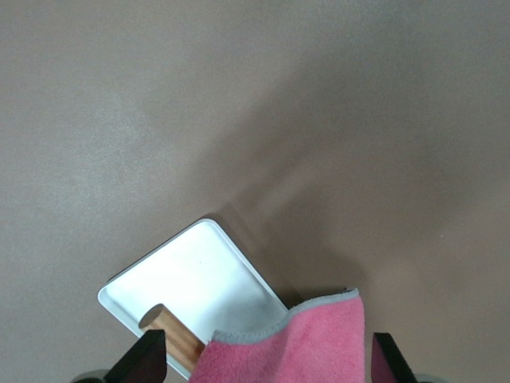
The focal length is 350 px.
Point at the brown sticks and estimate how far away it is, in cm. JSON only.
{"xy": [172, 332], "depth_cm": 16.5}
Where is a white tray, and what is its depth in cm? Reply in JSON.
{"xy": [194, 281], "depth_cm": 27.0}
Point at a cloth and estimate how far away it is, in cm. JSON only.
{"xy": [289, 370], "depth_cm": 21.1}
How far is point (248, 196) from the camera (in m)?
0.256
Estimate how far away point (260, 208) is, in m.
0.261
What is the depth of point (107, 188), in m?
0.238
